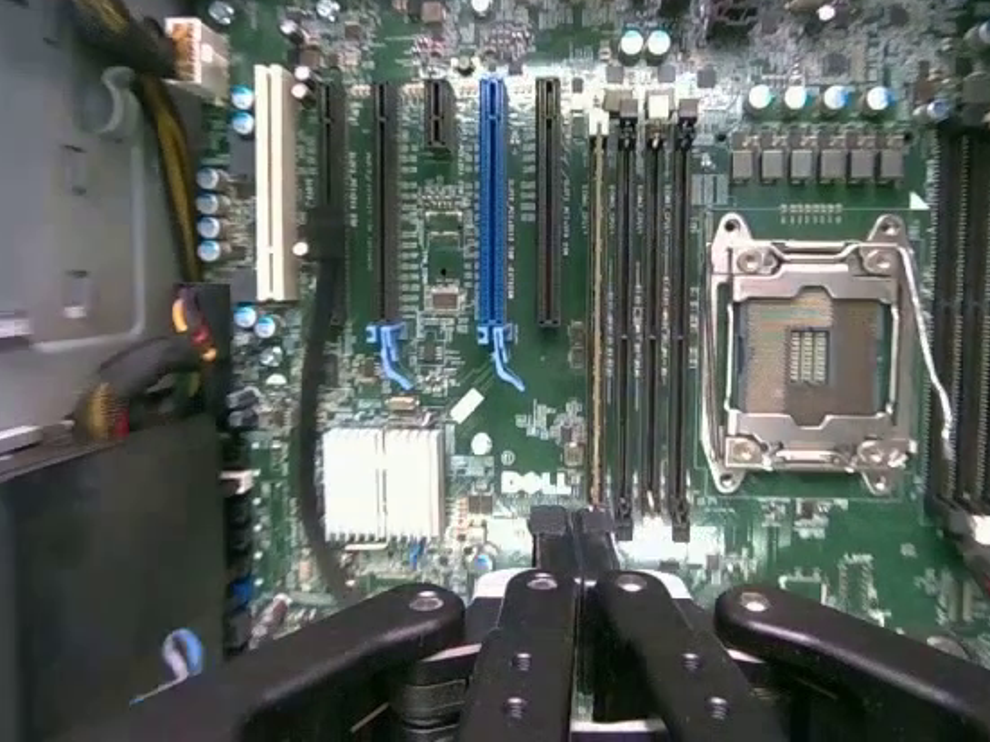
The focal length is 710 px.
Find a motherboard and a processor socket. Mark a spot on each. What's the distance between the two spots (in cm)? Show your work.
Motherboard: pixel (705, 256), depth ≈ 26.0 cm
Processor socket: pixel (809, 345), depth ≈ 25.9 cm
Difference across the image ≈ 5.0 cm
Depth difference = 26.0 - 25.9 = 0.1 cm
Distance = √(difference across the image² + depth difference²) = √(5.0² + 0.1²) = 5.0 cm
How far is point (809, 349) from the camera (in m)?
0.26
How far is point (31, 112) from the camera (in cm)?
20.1
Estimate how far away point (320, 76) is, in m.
0.27
